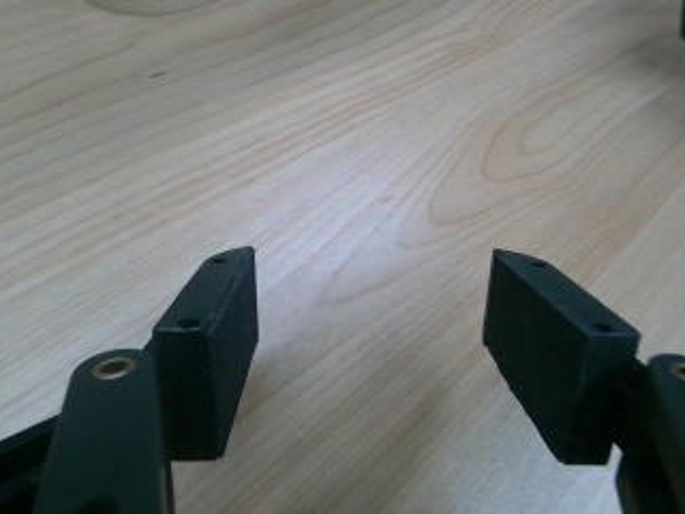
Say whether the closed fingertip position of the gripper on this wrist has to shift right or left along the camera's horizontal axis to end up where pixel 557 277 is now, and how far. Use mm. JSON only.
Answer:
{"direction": "right", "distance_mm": 32}

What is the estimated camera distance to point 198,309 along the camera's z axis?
0.234ft

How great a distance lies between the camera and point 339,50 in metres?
0.185

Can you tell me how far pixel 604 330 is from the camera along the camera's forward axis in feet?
0.226

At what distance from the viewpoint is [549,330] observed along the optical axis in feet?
0.247

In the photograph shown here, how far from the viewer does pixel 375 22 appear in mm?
200

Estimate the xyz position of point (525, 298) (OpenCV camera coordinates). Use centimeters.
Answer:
(3.2, 0.7, 8.3)

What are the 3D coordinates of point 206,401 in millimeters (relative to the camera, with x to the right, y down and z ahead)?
(-20, 21, 68)

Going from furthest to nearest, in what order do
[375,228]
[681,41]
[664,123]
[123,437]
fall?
1. [681,41]
2. [664,123]
3. [375,228]
4. [123,437]

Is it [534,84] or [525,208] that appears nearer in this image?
[525,208]

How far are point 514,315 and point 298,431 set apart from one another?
0.176 ft

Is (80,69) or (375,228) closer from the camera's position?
(375,228)

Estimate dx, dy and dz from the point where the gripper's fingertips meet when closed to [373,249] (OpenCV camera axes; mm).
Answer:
(2, -9, 22)

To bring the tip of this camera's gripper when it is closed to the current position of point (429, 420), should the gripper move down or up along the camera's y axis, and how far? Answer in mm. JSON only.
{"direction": "down", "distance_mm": 32}

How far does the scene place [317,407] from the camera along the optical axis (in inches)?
4.24

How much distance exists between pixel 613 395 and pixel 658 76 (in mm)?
197

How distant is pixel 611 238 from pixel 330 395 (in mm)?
104

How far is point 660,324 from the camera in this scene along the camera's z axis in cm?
13.4

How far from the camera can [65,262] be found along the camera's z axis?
11.9 centimetres

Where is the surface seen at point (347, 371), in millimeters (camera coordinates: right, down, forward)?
(1, 28, 113)

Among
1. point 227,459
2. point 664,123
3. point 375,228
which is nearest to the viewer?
point 227,459

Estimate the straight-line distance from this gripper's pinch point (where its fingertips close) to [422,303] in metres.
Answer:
0.022

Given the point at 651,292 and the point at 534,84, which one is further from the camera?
the point at 534,84

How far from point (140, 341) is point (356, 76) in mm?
125

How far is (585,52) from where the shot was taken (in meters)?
0.209

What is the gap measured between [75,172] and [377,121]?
0.100 meters

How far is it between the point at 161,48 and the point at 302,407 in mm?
144
